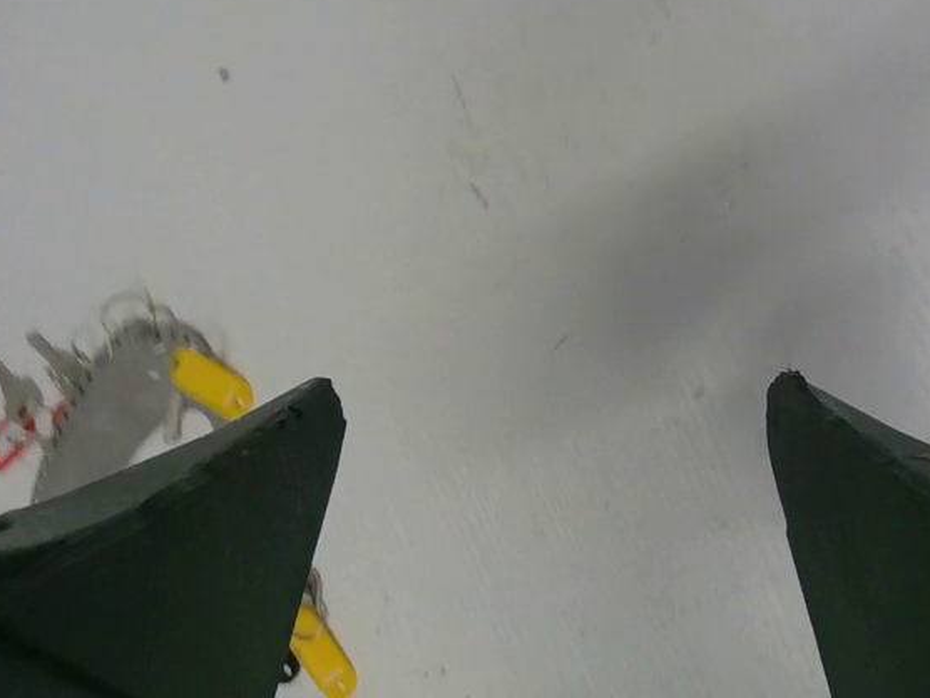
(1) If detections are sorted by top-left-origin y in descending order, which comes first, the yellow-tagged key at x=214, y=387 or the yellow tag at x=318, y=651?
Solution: The yellow tag.
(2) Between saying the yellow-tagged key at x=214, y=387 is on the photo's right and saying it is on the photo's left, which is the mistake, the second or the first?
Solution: The first.
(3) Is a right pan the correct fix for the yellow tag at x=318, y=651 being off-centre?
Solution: No.
